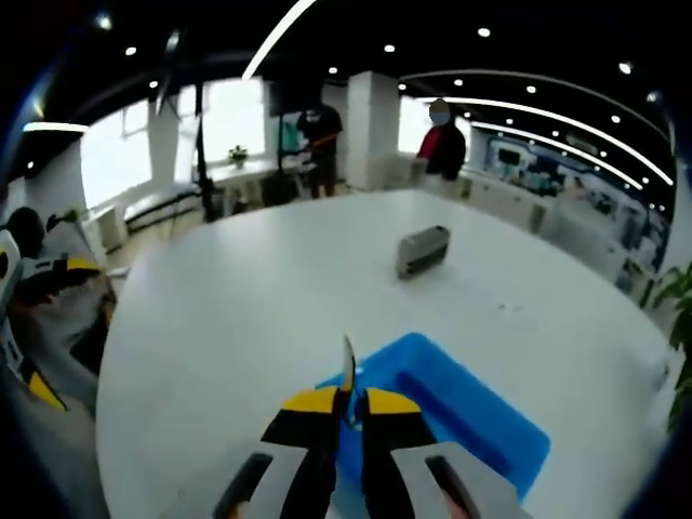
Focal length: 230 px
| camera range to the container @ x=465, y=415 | 0.155 metres |
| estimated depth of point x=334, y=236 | 0.512 metres |
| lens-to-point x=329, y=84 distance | 3.331 metres |
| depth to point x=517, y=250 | 0.503 metres |
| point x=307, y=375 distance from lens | 0.216 metres |
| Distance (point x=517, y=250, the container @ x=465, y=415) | 0.535 metres |
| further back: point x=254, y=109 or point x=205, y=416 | point x=254, y=109 |
